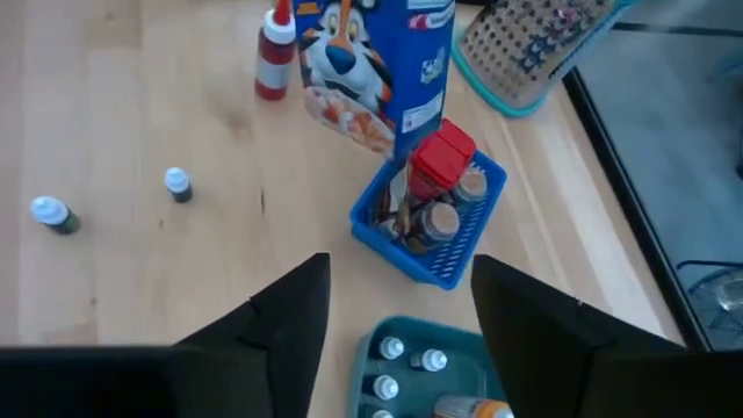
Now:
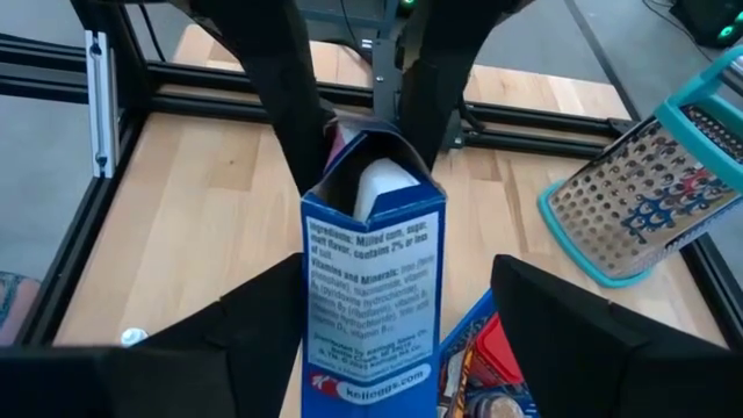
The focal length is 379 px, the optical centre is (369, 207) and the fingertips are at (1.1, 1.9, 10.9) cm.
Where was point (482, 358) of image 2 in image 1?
[420, 172]
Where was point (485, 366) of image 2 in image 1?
[424, 179]
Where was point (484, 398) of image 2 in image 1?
[424, 210]
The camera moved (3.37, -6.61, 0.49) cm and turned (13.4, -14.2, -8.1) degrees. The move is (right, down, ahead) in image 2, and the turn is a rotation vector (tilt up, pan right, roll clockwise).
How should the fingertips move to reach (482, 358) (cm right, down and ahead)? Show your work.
Same point in image 1: (420, 172)
Lens distortion: small
With the camera's turn undone = (420, 172) rotated by (-13.4, 14.2, 8.1) degrees = (520, 277)
Disparity in y = 277 - 358 = -81 px
Pixels from centre = 277 - 207 = 70 px
Depth = (focal length · move down - pixels from centre · move ahead) / disparity = (379 · (-6.61) - 70 · 0.49) / (-81) = (-2505.19 - 34.3) / (-81) = -2539.49 / (-81) = 31.4 cm
Right of the camera = (x - centre x) · depth / focal length = (482 - 369) · 31.4 / 379 = 9.4 cm
Down from the camera = (y - centre y) · depth / focal length = (358 - 207) · 31.4 / 379 = 12.5 cm
Offset = (right, down, depth) - fingertips = (9.4, 12.5, 31.4) - (1.1, 1.9, 10.9) = (8.3, 10.6, 20.5) cm
Between the fingers? no
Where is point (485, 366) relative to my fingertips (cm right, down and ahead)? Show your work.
Same point in image 1: (424, 179)
Lens distortion: small
With the camera's turn undone = (424, 179) rotated by (-13.4, 14.2, 8.1) degrees = (524, 285)
Disparity in y = 285 - 366 = -81 px
Pixels from centre = 285 - 207 = 78 px
Depth = (focal length · move down - pixels from centre · move ahead) / disparity = (379 · (-6.61) - 78 · 0.49) / (-81) = (-2505.19 - 38.22) / (-81) = -2543.41 / (-81) = 31.4 cm
Right of the camera ≈ 9.8 cm
Down from the camera ≈ 13.3 cm
Offset = (right, down, depth) - fingertips = (9.8, 13.3, 31.4) - (1.1, 1.9, 10.9) = (8.7, 11.4, 20.5) cm
Between the fingers? no
